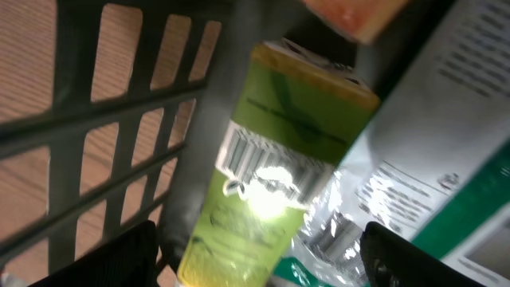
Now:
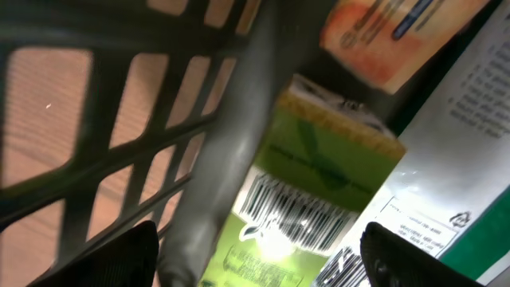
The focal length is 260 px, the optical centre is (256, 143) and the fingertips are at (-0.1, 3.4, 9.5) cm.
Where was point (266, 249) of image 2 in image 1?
[247, 203]
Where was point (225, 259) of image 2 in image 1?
[212, 214]
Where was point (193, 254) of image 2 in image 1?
[191, 221]
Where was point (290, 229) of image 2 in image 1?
[268, 182]
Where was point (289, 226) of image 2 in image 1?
[268, 180]
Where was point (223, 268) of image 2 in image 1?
[210, 223]
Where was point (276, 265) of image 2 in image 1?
[258, 218]
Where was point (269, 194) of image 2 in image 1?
[247, 148]
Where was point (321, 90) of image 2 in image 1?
[307, 52]
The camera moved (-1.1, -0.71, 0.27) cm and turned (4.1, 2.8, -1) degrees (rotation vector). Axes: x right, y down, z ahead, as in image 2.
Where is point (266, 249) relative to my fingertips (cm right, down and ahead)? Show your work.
Same point in image 1: (247, 203)
Lens distortion: small
Corrected for the turn = (247, 203) rotated by (-4.1, -2.8, 1) degrees = (233, 223)
Disparity in x = 233 - 266 = -33 px
Pixels from centre = 233 - 256 = -23 px
Depth = (focal length * move right - pixels from centre * move ahead) / disparity = (260 * (-1.1) - (-23) * 0.27) / (-33) = (-286 - (-6.21)) / (-33) = -279.79 / (-33) = 8.5 cm
Right of the camera = (x - centre x) * depth / focal length = (266 - 256) * 8.5 / 260 = 0.3 cm
Down from the camera = (y - centre y) * depth / focal length = (249 - 143) * 8.5 / 260 = 3.5 cm
From the fingertips = (right, down, depth) - fingertips = (0.3, 3.5, 8.5) - (-0.1, 3.4, 9.5) = (0.4, 0.1, -1.0) cm
Would the fingertips close on that exact spot? yes
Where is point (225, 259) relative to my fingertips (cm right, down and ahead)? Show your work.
Same point in image 1: (212, 214)
Lens distortion: small
Corrected for the turn = (212, 214) rotated by (-4.1, -2.8, 1) degrees = (196, 234)
Disparity in x = 196 - 225 = -29 px
Pixels from centre = 196 - 256 = -60 px
Depth = (focal length * move right - pixels from centre * move ahead) / disparity = (260 * (-1.1) - (-60) * 0.27) / (-29) = (-286 - (-16.2)) / (-29) = -269.8 / (-29) = 9.3 cm
Right of the camera = (x - centre x) * depth / focal length = (225 - 256) * 9.3 / 260 = -1.1 cm
Down from the camera = (y - centre y) * depth / focal length = (259 - 143) * 9.3 / 260 = 4.1 cm
From the fingertips = (right, down, depth) - fingertips = (-1.1, 4.1, 9.3) - (-0.1, 3.4, 9.5) = (-1.0, 0.7, -0.2) cm
Would the fingertips close on that exact spot? yes
